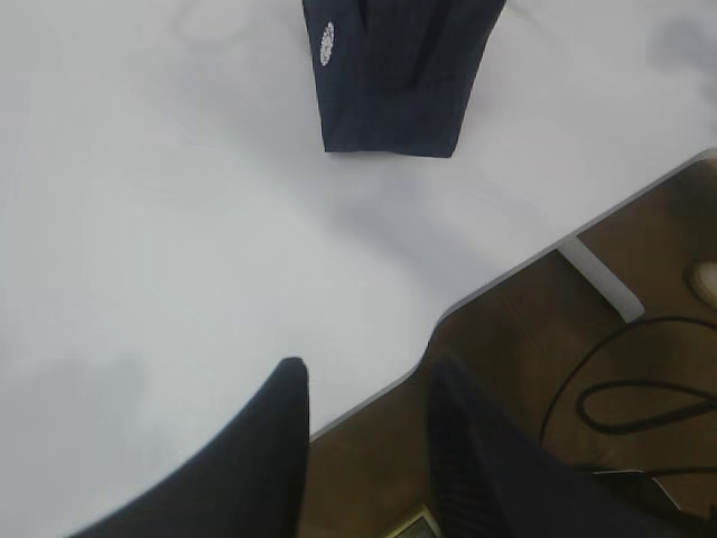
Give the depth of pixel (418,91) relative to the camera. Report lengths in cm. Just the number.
49
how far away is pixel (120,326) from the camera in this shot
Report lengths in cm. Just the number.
44
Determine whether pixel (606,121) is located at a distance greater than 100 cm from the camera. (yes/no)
no
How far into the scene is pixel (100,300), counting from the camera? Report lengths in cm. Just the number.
45
